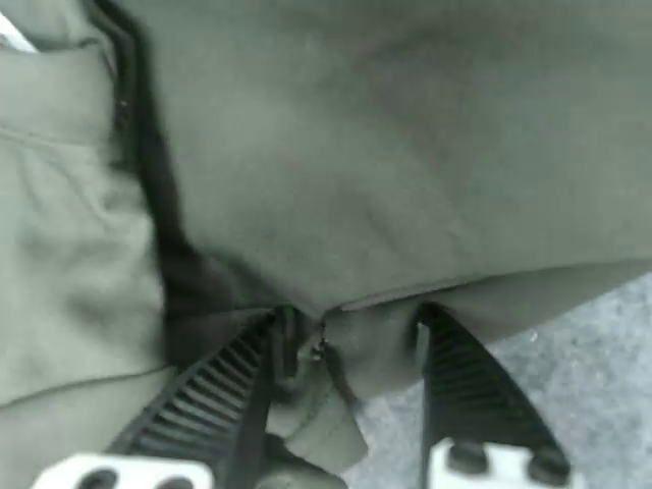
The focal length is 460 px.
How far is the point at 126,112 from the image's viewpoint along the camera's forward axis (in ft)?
0.443

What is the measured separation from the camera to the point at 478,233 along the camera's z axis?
0.464 feet

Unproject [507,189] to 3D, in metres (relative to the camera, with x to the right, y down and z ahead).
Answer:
(0.056, -0.015, 0.137)

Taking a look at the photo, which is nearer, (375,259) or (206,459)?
(206,459)

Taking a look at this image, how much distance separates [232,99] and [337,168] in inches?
1.56

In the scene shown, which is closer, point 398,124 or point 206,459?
point 206,459

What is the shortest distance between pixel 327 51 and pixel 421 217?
0.056 meters

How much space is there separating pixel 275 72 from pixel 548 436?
0.106 meters

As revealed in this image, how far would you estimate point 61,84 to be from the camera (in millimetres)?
121

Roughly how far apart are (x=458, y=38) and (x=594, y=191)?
0.057 meters

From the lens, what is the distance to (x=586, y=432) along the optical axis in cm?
13.0

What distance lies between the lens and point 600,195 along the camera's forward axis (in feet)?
0.427

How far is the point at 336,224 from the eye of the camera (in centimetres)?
15.0

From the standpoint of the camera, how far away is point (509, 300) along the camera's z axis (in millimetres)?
142

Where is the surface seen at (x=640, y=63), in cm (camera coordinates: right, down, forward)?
(8.7, -4.8, 12.4)

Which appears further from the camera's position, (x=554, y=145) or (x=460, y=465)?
(x=554, y=145)

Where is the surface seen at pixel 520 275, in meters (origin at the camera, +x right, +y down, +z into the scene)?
(0.062, 0.011, 0.141)

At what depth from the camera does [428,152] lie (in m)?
0.140

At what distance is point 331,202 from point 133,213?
6.0 cm

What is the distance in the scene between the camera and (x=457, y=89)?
0.443ft

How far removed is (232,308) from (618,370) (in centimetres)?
11.6
